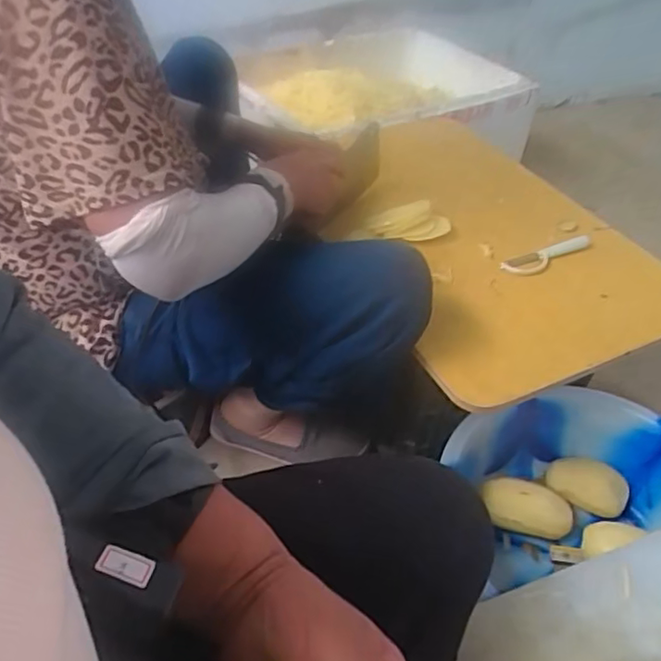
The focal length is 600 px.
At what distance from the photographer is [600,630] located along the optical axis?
46.4 cm

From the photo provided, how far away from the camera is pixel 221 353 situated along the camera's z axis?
0.641m

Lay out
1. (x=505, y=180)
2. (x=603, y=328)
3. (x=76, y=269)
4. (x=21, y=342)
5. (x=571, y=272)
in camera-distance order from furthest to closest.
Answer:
(x=505, y=180)
(x=571, y=272)
(x=603, y=328)
(x=76, y=269)
(x=21, y=342)

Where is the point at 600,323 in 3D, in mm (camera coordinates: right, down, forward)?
(320, -8, 709)

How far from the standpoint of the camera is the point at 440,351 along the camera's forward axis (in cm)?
67.3

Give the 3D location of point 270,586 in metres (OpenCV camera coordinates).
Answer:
(-0.030, 0.128, 0.300)

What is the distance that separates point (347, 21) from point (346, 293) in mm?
1065

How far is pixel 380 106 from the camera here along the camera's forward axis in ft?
4.195

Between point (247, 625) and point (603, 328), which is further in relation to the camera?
point (603, 328)

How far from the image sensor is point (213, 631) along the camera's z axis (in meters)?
0.310

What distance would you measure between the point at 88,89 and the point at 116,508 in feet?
0.992

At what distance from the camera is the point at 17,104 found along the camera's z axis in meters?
0.441

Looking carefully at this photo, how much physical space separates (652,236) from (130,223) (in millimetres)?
1405

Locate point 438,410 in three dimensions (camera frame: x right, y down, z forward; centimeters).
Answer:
(13.5, 10.0, 74.9)

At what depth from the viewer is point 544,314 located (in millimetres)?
717

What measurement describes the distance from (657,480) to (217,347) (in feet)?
2.047

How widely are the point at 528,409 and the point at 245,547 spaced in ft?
2.039

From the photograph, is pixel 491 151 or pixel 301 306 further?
pixel 491 151

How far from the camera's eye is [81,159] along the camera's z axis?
0.446 m

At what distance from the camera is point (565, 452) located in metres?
0.873

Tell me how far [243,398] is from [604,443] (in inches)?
20.28

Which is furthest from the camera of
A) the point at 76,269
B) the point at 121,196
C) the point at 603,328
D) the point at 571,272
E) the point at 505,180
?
the point at 505,180

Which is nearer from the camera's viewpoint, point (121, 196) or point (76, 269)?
point (121, 196)
